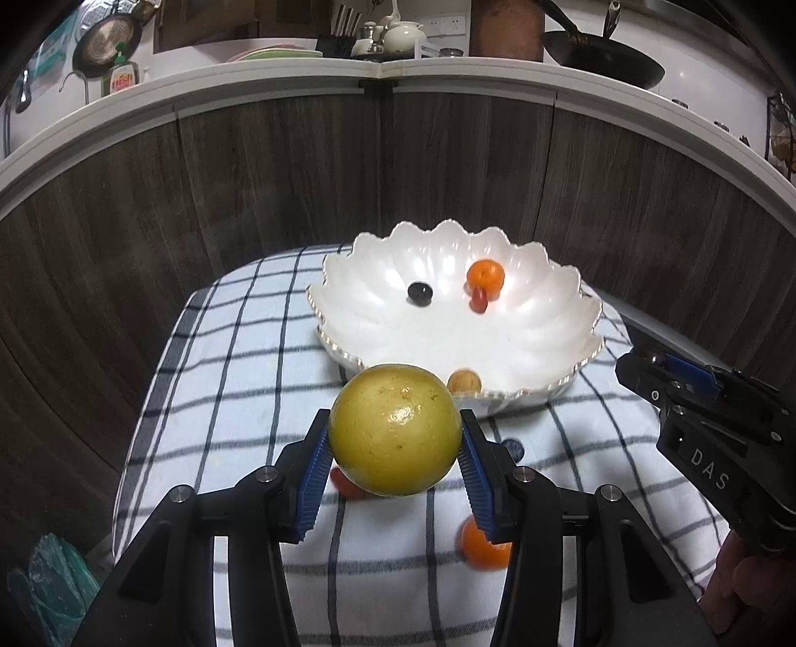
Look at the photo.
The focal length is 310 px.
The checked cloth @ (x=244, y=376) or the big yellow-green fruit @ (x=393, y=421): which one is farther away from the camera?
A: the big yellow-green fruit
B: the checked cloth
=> B
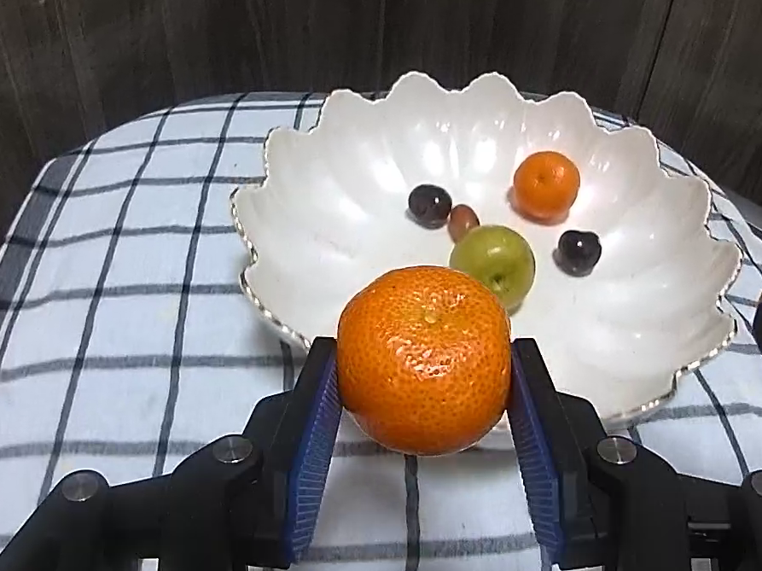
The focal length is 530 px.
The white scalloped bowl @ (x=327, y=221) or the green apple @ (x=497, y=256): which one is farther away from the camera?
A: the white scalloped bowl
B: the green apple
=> A
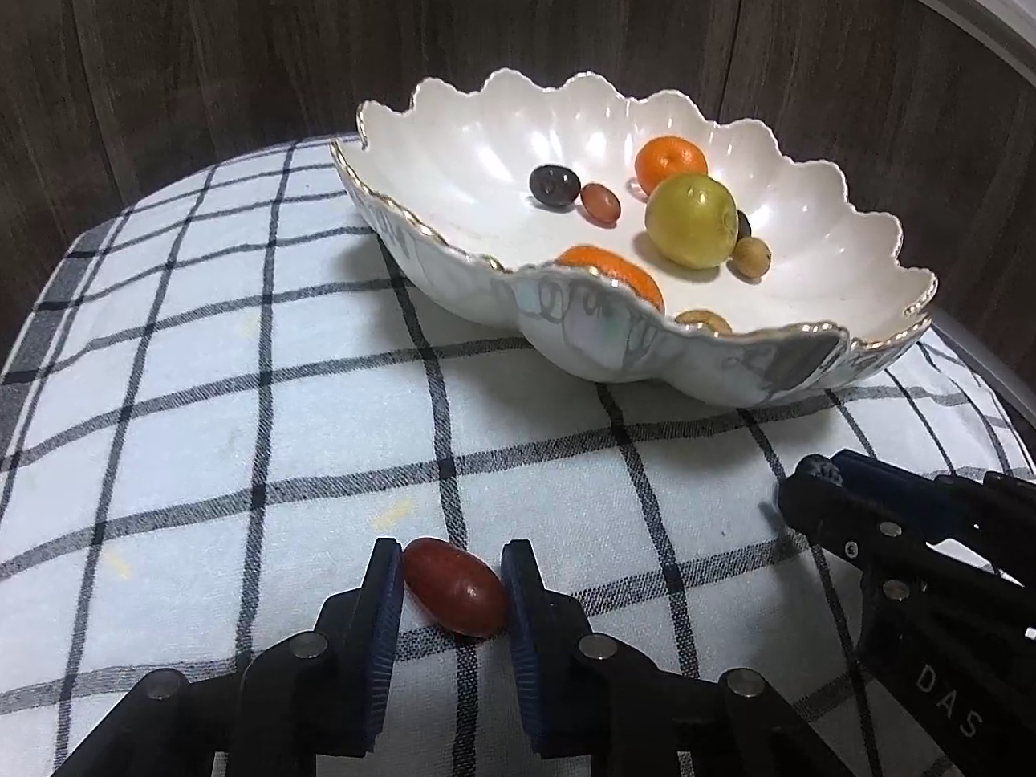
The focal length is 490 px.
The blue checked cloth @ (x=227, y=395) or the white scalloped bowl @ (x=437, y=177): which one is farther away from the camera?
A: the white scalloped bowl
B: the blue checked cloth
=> A
